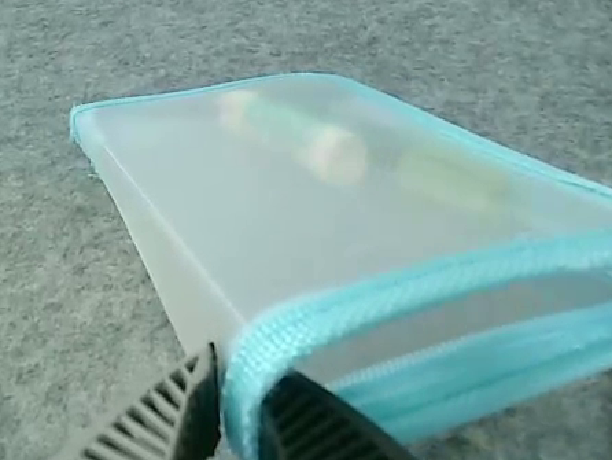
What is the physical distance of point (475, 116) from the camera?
0.850 feet

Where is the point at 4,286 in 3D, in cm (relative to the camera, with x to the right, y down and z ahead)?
(-11.2, 2.1, 22.8)

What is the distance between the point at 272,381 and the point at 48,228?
166 mm

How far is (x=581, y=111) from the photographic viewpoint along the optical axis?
0.835ft

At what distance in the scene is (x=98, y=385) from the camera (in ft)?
0.657

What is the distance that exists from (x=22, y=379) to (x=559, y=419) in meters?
0.171

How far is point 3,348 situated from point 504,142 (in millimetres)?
201

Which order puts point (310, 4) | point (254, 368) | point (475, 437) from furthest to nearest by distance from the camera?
point (310, 4) > point (475, 437) > point (254, 368)

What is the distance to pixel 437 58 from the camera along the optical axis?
28.8 cm

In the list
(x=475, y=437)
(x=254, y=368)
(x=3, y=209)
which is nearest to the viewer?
(x=254, y=368)

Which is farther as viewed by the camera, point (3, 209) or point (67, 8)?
point (67, 8)

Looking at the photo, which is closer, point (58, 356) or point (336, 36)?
point (58, 356)

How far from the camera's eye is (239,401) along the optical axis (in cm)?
11.2

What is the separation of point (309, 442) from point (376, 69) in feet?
0.749

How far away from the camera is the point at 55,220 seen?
0.247 meters

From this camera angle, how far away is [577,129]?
24.8cm

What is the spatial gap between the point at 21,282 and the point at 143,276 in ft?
0.152

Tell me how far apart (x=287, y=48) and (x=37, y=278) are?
0.164 meters

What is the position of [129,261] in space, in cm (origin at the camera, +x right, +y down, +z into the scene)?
(-6.6, 1.2, 23.1)

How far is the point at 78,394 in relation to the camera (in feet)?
0.652

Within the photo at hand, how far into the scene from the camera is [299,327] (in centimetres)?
11.2

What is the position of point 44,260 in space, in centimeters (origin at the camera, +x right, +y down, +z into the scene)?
(-10.0, 1.2, 23.4)
